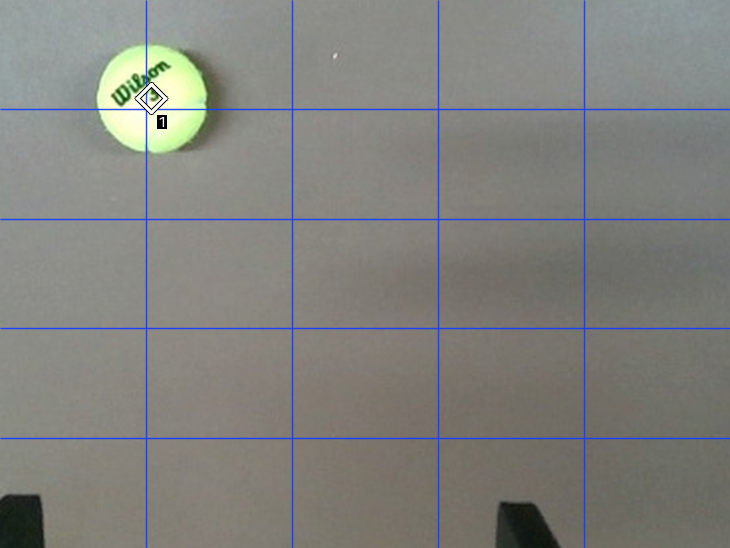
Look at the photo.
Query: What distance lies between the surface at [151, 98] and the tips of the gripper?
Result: Approx. 35.4 cm
